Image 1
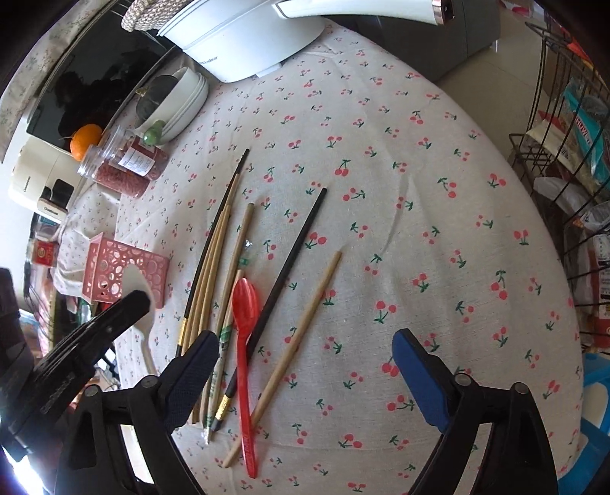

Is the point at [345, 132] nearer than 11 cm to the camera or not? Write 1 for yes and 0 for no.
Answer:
0
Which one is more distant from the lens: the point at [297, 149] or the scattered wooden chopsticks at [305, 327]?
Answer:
the point at [297, 149]
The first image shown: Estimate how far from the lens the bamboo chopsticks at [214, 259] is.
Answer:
21.7 cm
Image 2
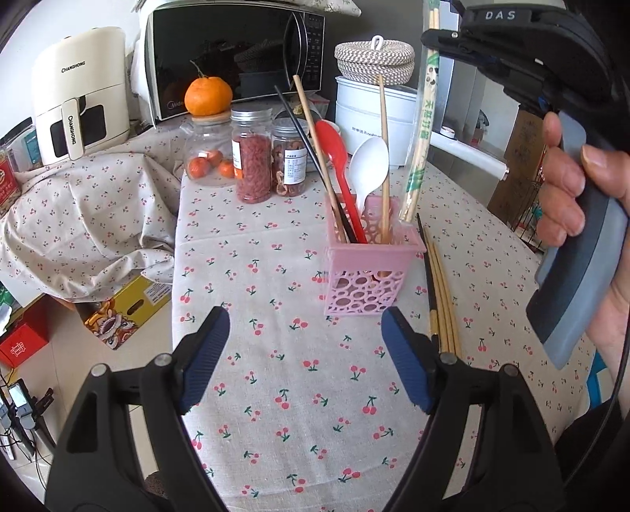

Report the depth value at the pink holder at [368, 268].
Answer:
18.9 cm
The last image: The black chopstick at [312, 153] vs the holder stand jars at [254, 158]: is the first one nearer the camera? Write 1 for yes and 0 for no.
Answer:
1
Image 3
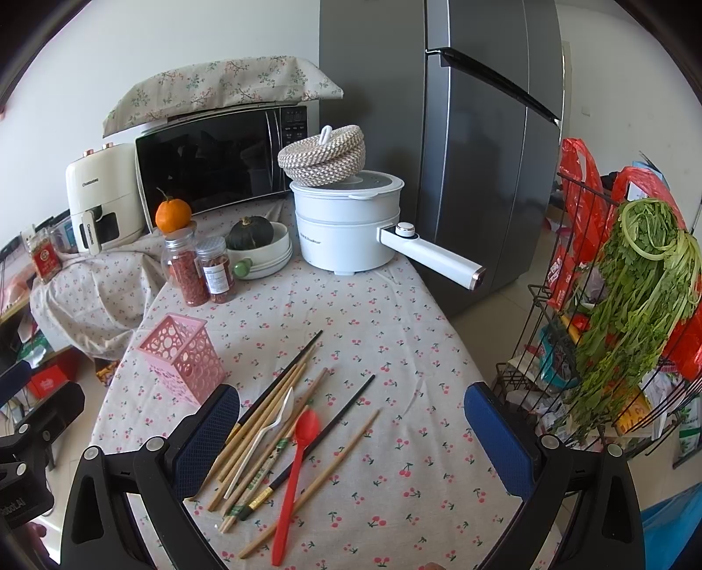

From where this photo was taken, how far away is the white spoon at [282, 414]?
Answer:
30.3 cm
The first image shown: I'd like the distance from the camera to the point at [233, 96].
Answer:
28.8 cm
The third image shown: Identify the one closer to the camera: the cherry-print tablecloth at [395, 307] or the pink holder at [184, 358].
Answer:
the pink holder
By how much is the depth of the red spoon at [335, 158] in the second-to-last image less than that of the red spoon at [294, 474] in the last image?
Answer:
4.0 cm
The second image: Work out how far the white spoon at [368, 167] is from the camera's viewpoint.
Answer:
20.8 cm
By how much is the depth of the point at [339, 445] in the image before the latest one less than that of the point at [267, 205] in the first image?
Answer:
6.4 cm
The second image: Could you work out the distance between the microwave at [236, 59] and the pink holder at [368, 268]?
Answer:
50.4 cm
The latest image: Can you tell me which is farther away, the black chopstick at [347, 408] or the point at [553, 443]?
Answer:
the black chopstick at [347, 408]
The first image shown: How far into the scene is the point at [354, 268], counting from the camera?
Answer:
16.1 cm
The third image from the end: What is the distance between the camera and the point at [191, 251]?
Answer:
24.3 cm
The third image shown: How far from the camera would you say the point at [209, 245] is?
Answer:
42.0 cm
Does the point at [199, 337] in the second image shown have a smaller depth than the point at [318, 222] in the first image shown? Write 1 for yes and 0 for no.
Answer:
1
